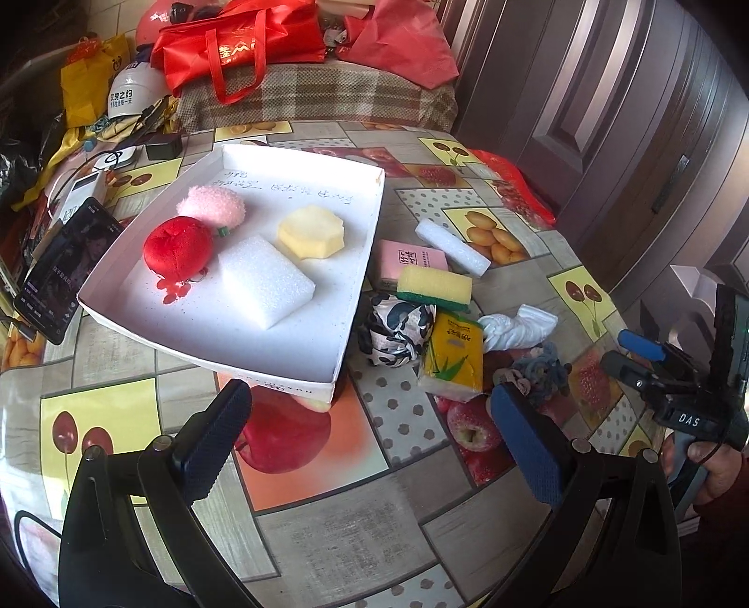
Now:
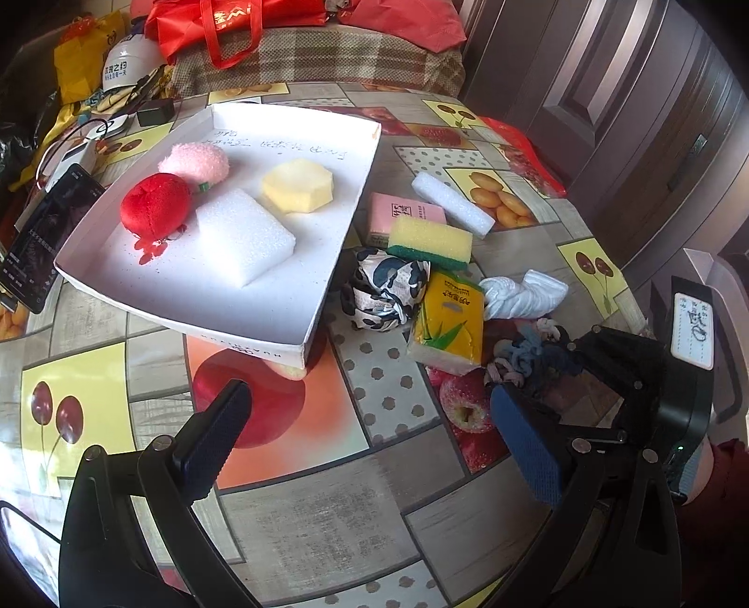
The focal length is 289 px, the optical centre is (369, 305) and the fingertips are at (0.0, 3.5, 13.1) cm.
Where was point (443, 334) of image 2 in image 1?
[449, 367]
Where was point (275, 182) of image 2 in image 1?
[292, 230]
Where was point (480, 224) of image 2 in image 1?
[477, 266]
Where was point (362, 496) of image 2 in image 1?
[384, 510]
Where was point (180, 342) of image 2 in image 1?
[211, 379]
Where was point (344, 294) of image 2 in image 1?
[360, 335]
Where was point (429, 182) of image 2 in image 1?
[431, 229]
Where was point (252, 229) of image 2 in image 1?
[274, 276]
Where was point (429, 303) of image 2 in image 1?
[436, 340]
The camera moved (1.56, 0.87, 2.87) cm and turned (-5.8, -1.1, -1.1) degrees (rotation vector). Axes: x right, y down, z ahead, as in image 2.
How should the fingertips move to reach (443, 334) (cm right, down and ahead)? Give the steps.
Same point in image 1: (449, 367)
Lens distortion: too large to triangulate
Depth ~ 18.6 cm
Right of the camera = (x - centre x) * depth / focal length = (443 - 369) * 18.6 / 289 = 4.8 cm
Down from the camera = (y - centre y) * depth / focal length = (334 - 305) * 18.6 / 289 = 1.9 cm
From the fingertips = (right, down, depth) - fingertips = (4.8, 1.9, 18.6) - (0.0, 3.5, 13.1) = (4.8, -1.6, 5.5) cm
Between the fingers? no
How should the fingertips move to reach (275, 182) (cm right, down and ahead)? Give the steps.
Same point in image 1: (292, 230)
Lens distortion: too large to triangulate
Depth ~ 23.9 cm
Right of the camera ~ -8.7 cm
Down from the camera ~ -11.4 cm
From the fingertips = (right, down, depth) - fingertips = (-8.7, -11.4, 23.9) - (0.0, 3.5, 13.1) = (-8.7, -14.9, 10.8) cm
Between the fingers? no
